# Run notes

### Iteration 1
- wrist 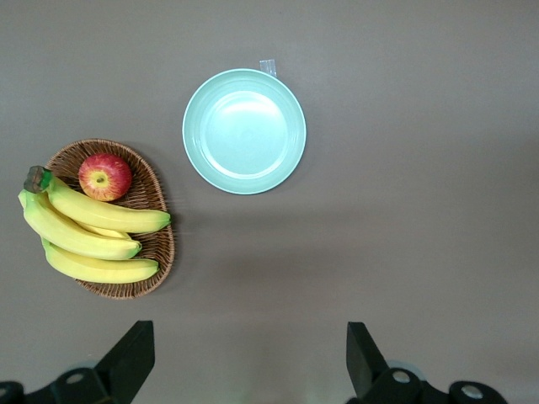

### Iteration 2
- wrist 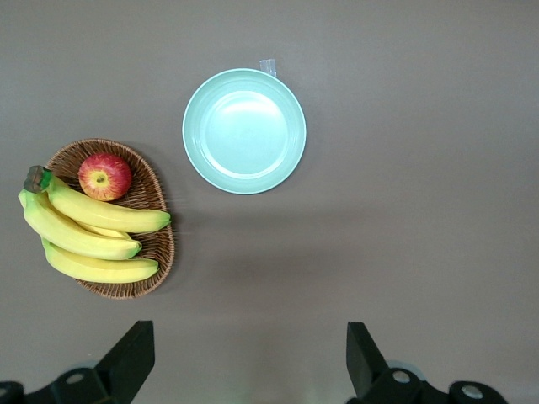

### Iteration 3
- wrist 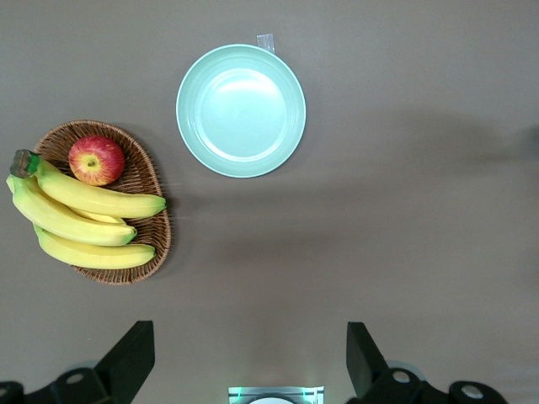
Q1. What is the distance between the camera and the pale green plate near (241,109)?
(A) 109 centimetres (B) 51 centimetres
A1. B

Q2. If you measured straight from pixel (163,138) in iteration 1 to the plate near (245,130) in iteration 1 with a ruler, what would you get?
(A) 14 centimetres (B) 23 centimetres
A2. A

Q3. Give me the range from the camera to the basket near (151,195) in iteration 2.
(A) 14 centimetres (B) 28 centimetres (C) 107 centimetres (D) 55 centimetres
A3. D

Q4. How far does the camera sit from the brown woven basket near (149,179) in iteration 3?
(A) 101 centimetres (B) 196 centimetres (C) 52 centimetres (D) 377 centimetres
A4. C

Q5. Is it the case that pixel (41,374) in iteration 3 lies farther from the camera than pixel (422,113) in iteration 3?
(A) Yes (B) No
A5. A

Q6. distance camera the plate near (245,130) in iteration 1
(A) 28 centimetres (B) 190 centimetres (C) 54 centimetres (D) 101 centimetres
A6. C

